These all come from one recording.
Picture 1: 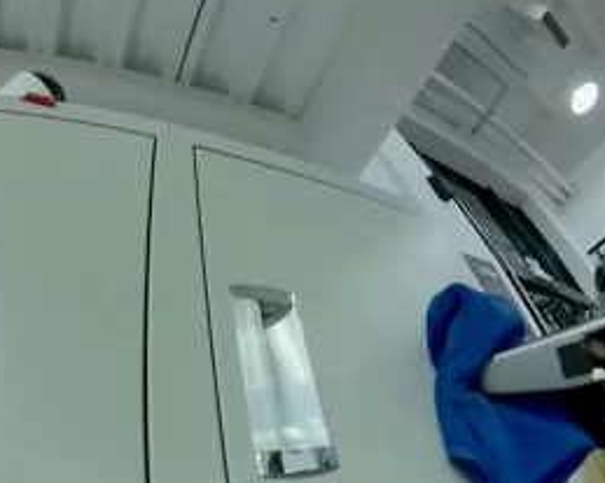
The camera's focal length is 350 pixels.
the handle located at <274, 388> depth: 6.2 in
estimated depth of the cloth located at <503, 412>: 7.4 in
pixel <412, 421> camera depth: 7.3 in
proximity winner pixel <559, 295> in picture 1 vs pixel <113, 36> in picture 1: pixel <113, 36> in picture 1
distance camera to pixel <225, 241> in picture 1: 8.5 in
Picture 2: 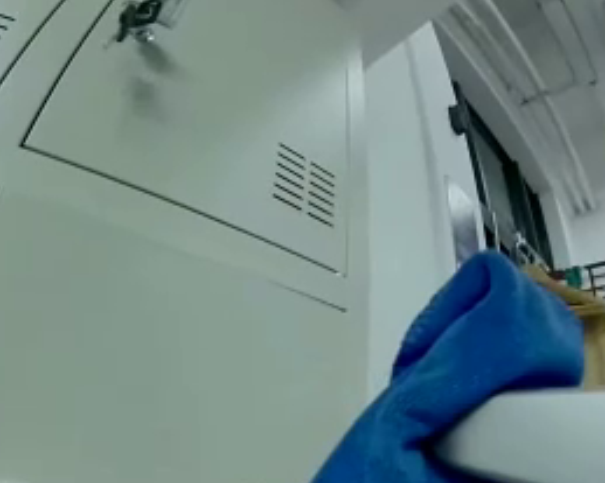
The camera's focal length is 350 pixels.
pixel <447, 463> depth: 3.5 in
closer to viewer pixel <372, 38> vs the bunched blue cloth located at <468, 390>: the bunched blue cloth located at <468, 390>
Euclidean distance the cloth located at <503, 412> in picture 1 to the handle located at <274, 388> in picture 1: 5.8 in
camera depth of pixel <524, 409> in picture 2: 3.2 in
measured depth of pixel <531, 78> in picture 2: 155.2 in
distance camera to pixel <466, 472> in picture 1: 6.9 in
